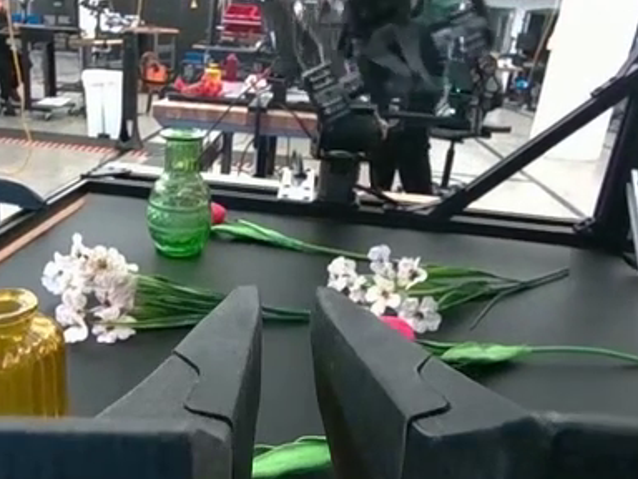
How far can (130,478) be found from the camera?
3.4cm

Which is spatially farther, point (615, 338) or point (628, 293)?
point (628, 293)

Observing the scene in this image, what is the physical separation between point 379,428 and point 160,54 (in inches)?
196.72

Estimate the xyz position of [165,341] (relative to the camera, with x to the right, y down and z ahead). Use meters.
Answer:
(-0.129, 0.086, 0.440)

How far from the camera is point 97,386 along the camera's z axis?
0.38 metres

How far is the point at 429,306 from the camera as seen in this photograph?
1.695 ft

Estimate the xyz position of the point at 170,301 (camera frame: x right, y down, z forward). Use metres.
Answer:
(-0.135, 0.056, 0.475)

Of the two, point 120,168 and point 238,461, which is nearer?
point 238,461

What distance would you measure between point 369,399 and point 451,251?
65.6 centimetres

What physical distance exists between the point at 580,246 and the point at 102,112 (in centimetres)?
471.6

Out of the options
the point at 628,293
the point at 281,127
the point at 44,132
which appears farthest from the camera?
the point at 44,132

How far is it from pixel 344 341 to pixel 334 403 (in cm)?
1.3

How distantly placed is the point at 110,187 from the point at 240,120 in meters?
1.15

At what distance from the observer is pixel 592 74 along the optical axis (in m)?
4.61

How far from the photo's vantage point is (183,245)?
59.1 centimetres

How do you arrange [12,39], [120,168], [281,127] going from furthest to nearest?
1. [12,39]
2. [281,127]
3. [120,168]

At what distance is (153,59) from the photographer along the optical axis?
454.6cm

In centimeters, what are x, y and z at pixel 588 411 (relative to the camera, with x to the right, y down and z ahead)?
(19.4, 12.5, 42.8)

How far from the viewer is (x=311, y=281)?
22.87 inches

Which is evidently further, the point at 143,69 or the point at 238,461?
the point at 143,69

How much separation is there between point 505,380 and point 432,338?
2.77 inches

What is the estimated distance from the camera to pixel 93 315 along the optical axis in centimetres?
44.1

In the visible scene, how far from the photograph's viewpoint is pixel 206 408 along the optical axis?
0.197 feet
